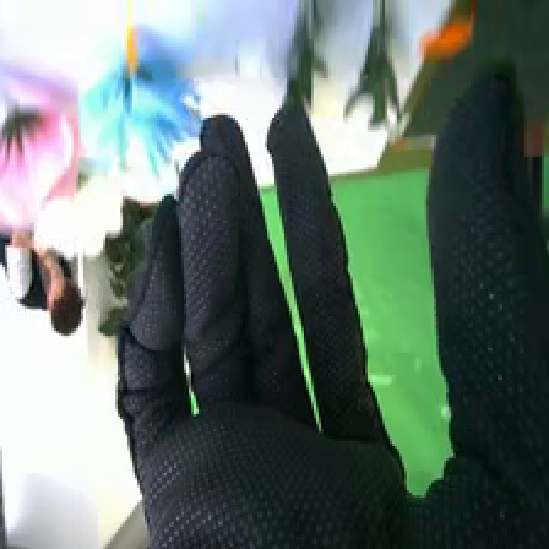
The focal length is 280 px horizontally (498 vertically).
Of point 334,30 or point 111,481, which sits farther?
point 111,481

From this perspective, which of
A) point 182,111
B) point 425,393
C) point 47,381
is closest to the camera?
point 182,111

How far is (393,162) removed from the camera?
0.944 ft

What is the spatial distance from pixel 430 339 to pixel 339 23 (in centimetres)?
114.0

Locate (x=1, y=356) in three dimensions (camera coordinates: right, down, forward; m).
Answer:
(-2.740, 0.470, 2.733)

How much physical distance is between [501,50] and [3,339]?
3.856m

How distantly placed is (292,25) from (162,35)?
0.047 meters

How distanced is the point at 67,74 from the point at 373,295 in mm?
1130

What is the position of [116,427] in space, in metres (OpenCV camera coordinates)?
(-1.746, 0.949, 2.985)

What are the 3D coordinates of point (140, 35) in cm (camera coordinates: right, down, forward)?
(-4.8, -4.7, 9.7)

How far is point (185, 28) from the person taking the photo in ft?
0.320

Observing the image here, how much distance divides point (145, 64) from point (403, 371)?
46.89 inches

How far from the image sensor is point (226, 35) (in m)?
0.104

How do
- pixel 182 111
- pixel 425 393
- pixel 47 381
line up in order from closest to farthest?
pixel 182 111
pixel 425 393
pixel 47 381

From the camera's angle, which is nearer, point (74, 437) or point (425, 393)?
point (425, 393)

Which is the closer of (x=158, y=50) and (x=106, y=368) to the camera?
(x=158, y=50)

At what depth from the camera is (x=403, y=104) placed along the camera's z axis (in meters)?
0.165

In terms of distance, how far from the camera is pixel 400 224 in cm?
106.3

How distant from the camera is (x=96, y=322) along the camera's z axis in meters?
2.865

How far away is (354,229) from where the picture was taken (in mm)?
1145

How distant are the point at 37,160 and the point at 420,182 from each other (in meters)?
1.119

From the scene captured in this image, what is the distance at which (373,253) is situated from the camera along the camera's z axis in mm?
1115

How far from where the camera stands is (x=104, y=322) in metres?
2.929
